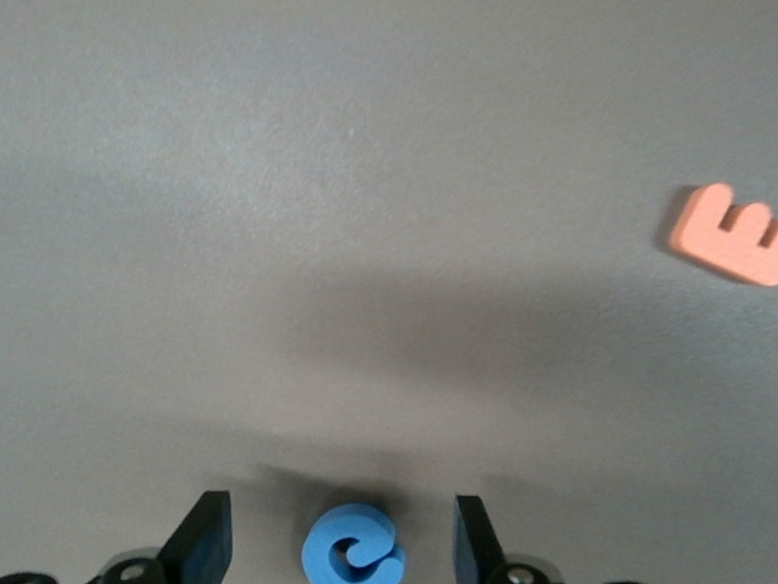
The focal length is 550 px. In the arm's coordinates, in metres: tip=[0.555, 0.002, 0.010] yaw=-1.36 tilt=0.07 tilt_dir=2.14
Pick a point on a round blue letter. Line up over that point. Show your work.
Round blue letter: pixel (353, 556)
Spot straight below the gripper: (344, 520)
Error right in the picture ~ 0.003 m
Error up in the picture ~ -0.012 m
Picture right, in the arm's axes = (cos(yaw), sin(yaw)) = (cos(-1.36), sin(-1.36)) = (0.209, -0.978)
Picture up, in the arm's axes = (-sin(yaw), cos(yaw)) = (0.978, 0.209)
Move = error right * picture right + error up * picture up = 0.003 * (0.209, -0.978) + (-0.012) * (0.978, 0.209) = (-0.011, -0.005) m
New position = tip + move = (0.555, 0.002) + (-0.011, -0.005) = (0.544, -0.003) m
Length of the move = sqrt((-0.011)**2 + (-0.005)**2) = 0.012 m
Lined up already (within 0.02 m)? 0.012 < 0.02, so yes
